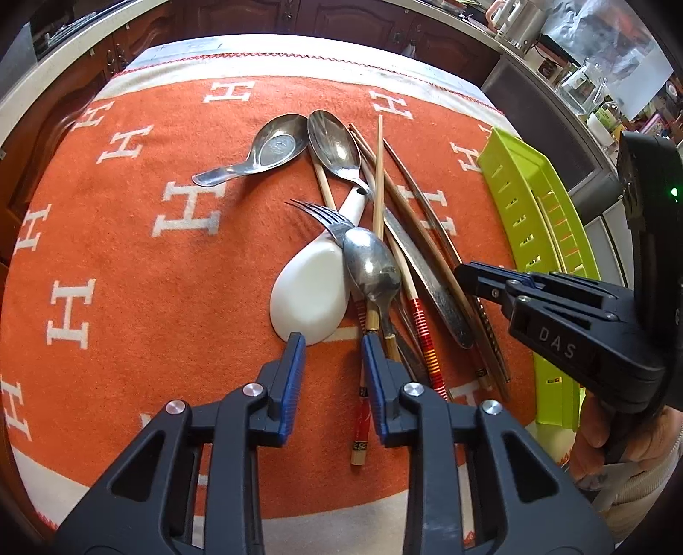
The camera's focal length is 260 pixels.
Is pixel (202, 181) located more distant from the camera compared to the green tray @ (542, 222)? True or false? False.
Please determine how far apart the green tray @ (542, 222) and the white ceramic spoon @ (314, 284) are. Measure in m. About 0.189 metres, straight-line.
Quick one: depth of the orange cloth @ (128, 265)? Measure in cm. Depth: 12.5 centimetres.
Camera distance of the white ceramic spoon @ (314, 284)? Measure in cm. Depth: 13.2 centimetres.
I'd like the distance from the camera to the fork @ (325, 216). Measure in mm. That's 148 millimetres.
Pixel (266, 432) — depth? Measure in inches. Looks like 2.4 inches.
